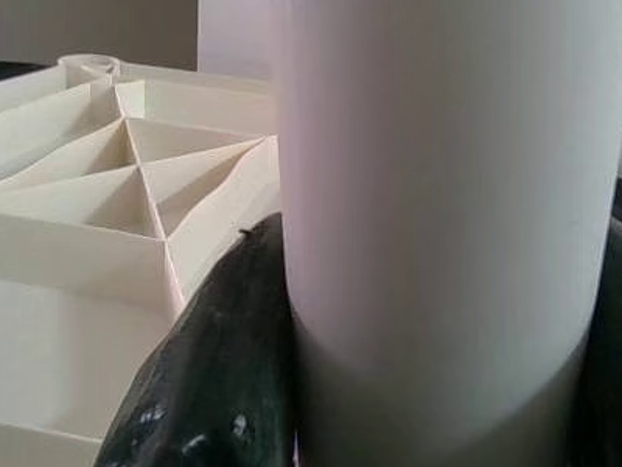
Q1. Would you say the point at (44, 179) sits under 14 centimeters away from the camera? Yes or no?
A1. no

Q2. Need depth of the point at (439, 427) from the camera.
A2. 6.5 centimeters

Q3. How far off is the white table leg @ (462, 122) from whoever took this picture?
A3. 5.3 centimeters

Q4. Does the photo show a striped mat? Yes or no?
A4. no

